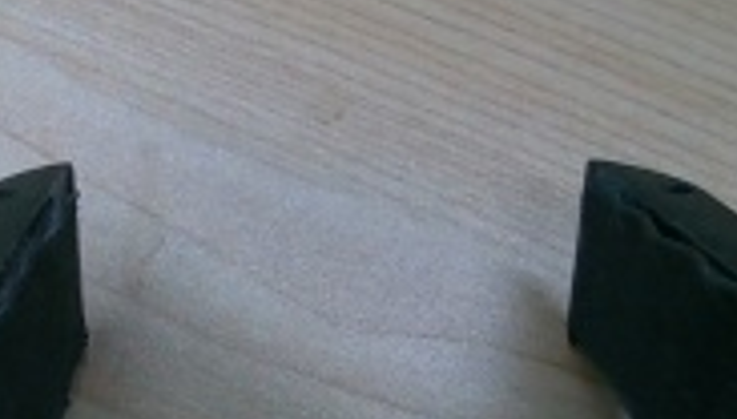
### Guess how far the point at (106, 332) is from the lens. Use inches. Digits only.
4.1

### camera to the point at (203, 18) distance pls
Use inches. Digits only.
5.1

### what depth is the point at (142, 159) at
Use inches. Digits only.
4.6

